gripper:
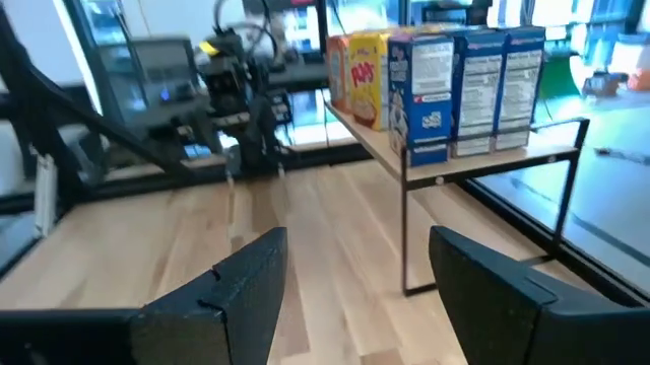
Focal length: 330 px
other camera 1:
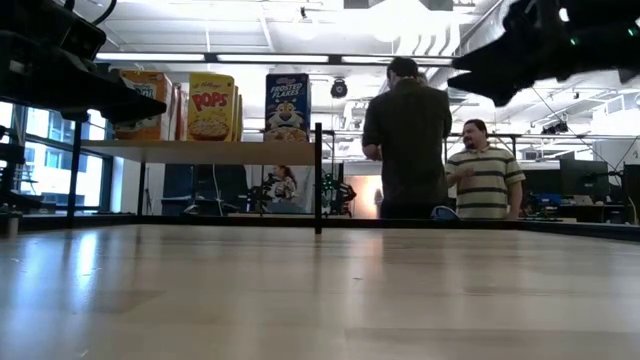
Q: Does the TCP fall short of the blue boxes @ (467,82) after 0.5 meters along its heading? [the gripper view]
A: no
